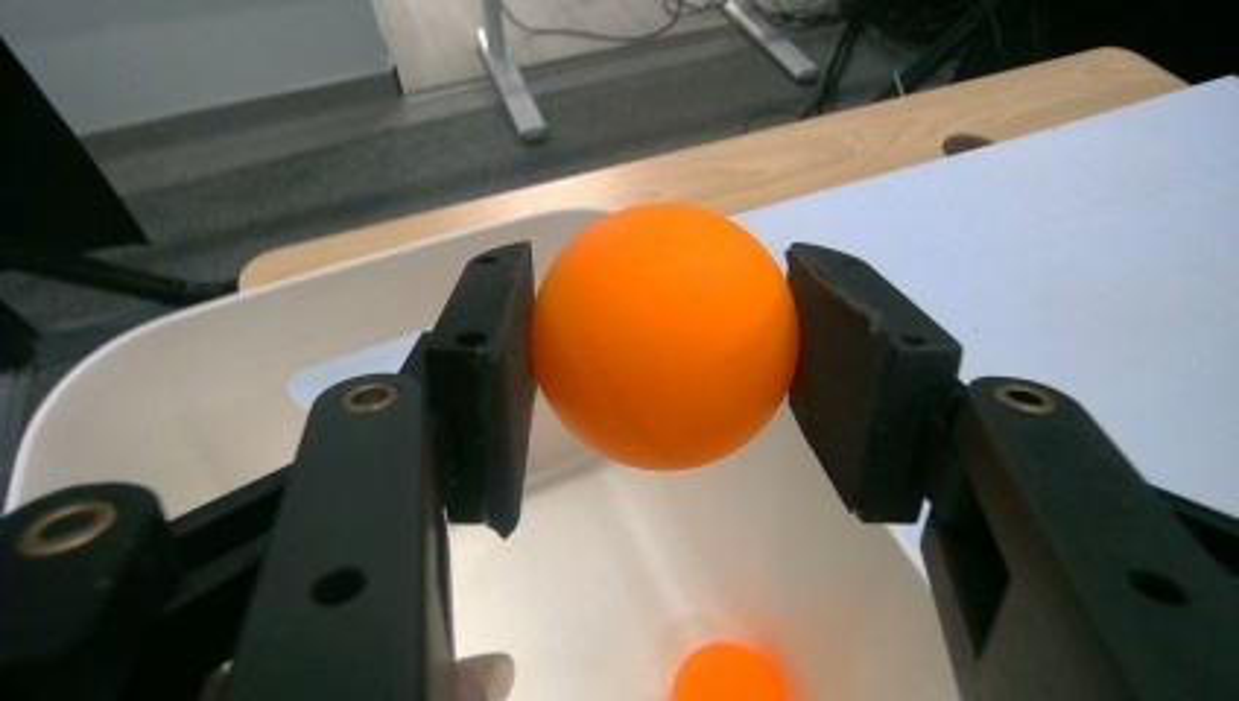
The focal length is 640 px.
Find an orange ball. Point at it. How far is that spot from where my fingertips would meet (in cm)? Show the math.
Where the fingertips would meet: pixel (647, 323), depth ≈ 10.8 cm
Orange ball: pixel (726, 673), depth ≈ 23.7 cm
Forward = object depth - fingertip depth = 23.7 - 10.8 = 12.9 cm
Right of the fingertips ≈ 3.5 cm
Down from the fingertips ≈ 12.6 cm
Total distance = √(forward² + right² + down²) = √(12.9² + 3.5² + 12.6²) = 18.4 cm
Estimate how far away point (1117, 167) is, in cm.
47.2
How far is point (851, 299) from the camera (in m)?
0.09
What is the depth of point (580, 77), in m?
1.81
